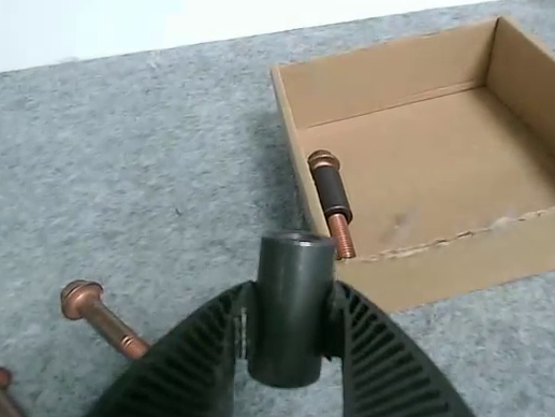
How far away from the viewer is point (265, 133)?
332 millimetres

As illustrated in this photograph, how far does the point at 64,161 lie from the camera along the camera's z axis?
1.134ft

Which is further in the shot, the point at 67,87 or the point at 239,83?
the point at 67,87

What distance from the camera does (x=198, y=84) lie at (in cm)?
39.2

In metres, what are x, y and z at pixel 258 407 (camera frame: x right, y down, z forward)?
(-0.008, 0.081, 0.200)

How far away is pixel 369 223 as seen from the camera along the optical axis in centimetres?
25.8

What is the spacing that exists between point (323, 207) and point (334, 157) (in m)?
0.04

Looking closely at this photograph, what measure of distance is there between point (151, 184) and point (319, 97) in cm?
12.0

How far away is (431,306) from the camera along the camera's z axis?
219 mm

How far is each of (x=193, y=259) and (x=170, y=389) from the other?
0.18 meters

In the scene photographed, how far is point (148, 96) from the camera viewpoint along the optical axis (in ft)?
1.28

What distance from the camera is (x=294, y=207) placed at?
0.28 metres

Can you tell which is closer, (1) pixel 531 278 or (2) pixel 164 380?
(2) pixel 164 380

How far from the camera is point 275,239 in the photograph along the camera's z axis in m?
0.11

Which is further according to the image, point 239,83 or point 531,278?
point 239,83

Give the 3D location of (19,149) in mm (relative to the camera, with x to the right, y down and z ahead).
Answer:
(-185, -42, 365)

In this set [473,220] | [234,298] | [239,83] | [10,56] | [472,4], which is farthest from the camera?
[10,56]

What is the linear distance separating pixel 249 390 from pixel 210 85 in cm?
25.5

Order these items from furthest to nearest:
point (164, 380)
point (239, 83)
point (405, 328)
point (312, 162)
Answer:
1. point (239, 83)
2. point (312, 162)
3. point (405, 328)
4. point (164, 380)

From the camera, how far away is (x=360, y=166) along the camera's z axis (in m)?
0.29

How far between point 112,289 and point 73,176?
0.357 ft

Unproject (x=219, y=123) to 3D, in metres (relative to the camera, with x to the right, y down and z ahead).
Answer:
(-0.041, -0.061, 0.349)

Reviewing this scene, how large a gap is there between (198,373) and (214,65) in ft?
1.16
